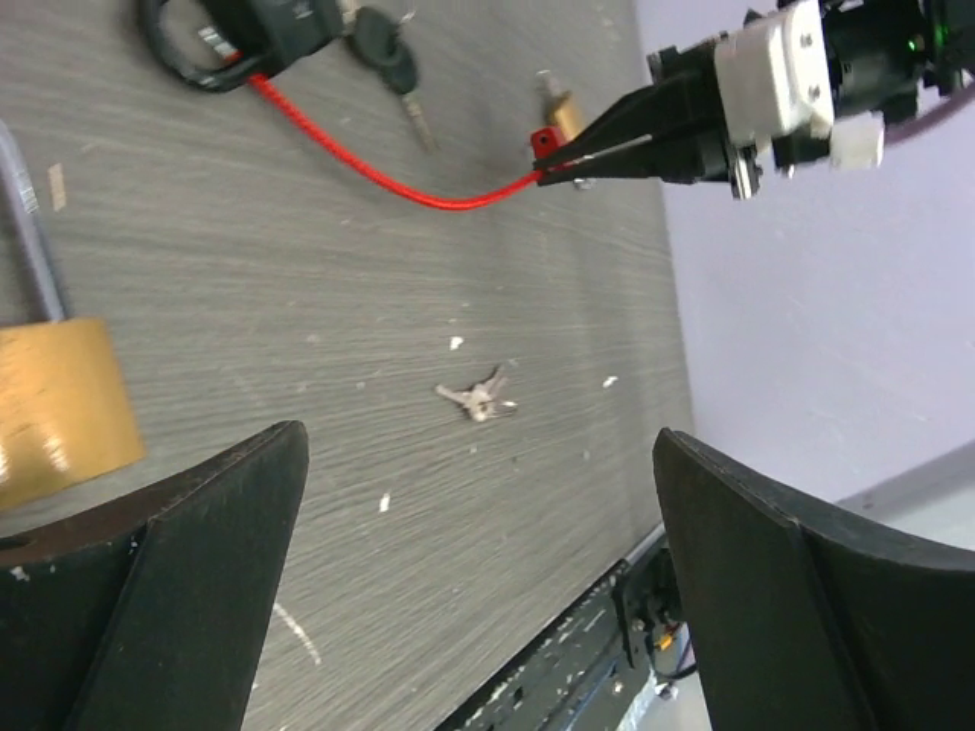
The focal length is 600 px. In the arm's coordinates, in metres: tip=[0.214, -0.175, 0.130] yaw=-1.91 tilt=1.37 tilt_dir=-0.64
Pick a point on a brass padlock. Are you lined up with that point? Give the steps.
Brass padlock: pixel (69, 430)
Going straight down, the gripper lands at: (204, 471)
Offset right in the image ≈ -0.052 m
Offset up in the image ≈ 0.003 m
Image right, in the arm's axes = (cos(yaw), sin(yaw)) = (cos(-1.91), sin(-1.91)) = (-0.333, -0.943)
Image up, in the arm's axes = (-sin(yaw), cos(yaw)) = (0.943, -0.333)
Move = offset right × image right + offset up × image up = -0.052 × (-0.333, -0.943) + 0.003 × (0.943, -0.333) = (0.020, 0.048) m
Target = tip + move = (0.214, -0.175) + (0.020, 0.048) = (0.234, -0.127) m
Distance to move = √(0.020² + 0.048²) = 0.052 m
Lined up (within 0.02 m)? 0.052 ≥ 0.02, so no
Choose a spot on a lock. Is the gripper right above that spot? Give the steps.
Lock: pixel (271, 34)
Going straight down, the gripper lands at: (204, 471)
Offset right in the image ≈ -0.022 m (as if seen from straight overhead; perspective puts the point's pixel right of the landing spot)
Offset up in the image ≈ 0.164 m
Image right, in the arm's axes = (cos(yaw), sin(yaw)) = (cos(-1.91), sin(-1.91)) = (-0.333, -0.943)
Image up, in the arm's axes = (-sin(yaw), cos(yaw)) = (0.943, -0.333)
Move = offset right × image right + offset up × image up = -0.022 × (-0.333, -0.943) + 0.164 × (0.943, -0.333) = (0.162, -0.034) m
Target = tip + move = (0.214, -0.175) + (0.162, -0.034) = (0.376, -0.209) m
Distance to move = √(0.162² + (-0.034)²) = 0.166 m
Lined up (within 0.02 m)? 0.166 ≥ 0.02, so no
